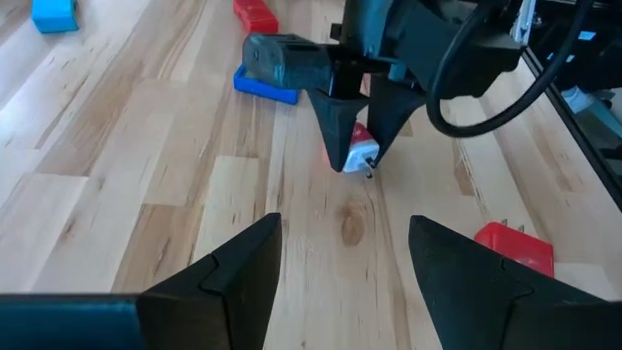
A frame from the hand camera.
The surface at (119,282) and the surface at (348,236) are 0.154 m apart.
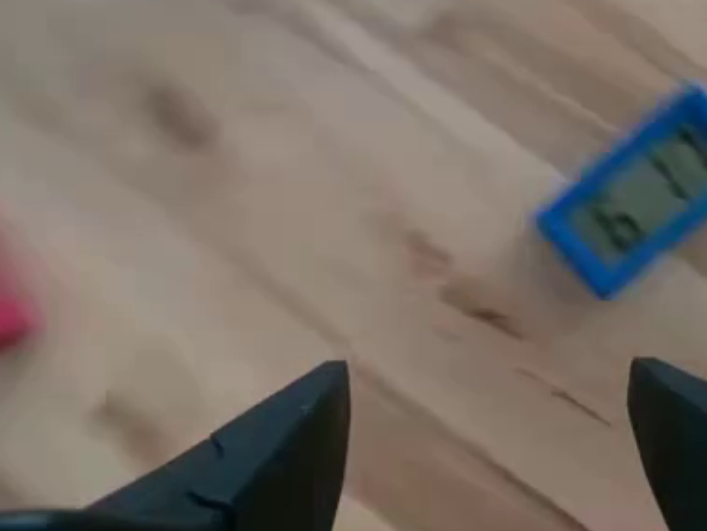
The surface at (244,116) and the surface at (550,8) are 0.113 m apart.
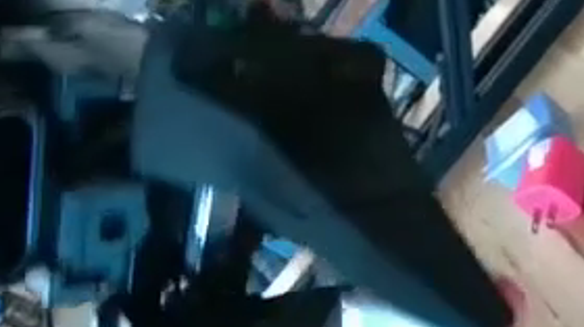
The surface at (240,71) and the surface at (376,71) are 0.036 m apart.
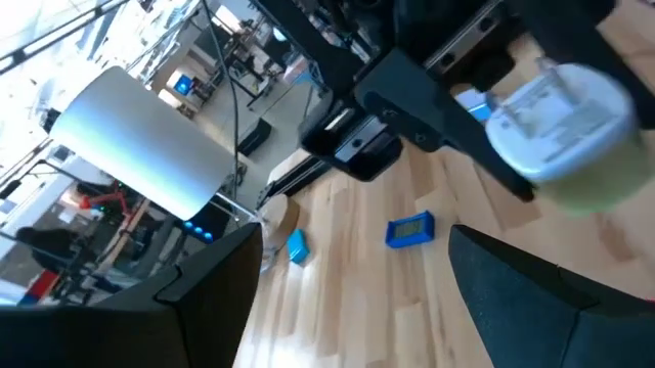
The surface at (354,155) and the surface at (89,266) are 3.378 m apart.
